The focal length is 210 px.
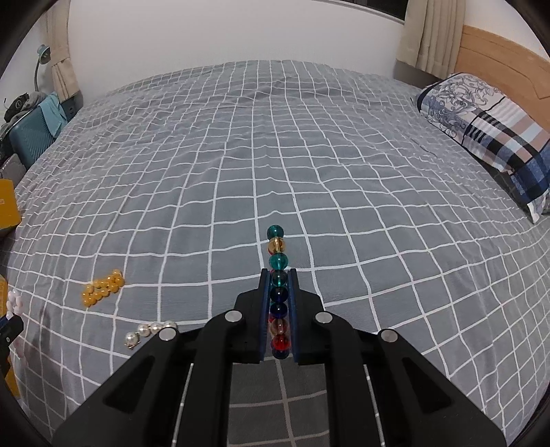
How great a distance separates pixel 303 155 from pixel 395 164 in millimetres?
170

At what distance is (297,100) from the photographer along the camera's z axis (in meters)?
0.572

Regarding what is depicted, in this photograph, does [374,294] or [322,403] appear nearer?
[322,403]

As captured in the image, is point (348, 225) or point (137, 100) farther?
point (137, 100)

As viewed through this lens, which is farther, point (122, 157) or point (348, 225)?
point (122, 157)

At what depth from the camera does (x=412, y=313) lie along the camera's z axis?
0.163m

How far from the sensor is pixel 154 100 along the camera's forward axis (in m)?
0.579

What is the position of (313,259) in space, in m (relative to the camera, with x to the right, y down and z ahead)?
(0.031, 0.034, 0.201)

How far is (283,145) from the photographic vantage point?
0.374 metres

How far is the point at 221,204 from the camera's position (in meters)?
0.248

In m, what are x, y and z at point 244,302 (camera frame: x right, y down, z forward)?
(-0.015, 0.033, 0.085)

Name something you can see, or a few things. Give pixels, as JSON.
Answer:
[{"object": "orange bead bracelet", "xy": [101, 287]}, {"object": "patterned pillow", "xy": [492, 131]}, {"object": "multicoloured glass bead bracelet", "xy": [277, 248]}, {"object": "teal suitcase", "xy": [31, 138]}]

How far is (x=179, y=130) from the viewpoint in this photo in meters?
0.430

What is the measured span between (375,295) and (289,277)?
0.120 m

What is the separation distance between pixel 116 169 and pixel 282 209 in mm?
350

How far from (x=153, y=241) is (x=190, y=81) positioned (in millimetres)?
774

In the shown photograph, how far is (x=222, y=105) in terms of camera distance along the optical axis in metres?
0.528

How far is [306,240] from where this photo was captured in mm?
215
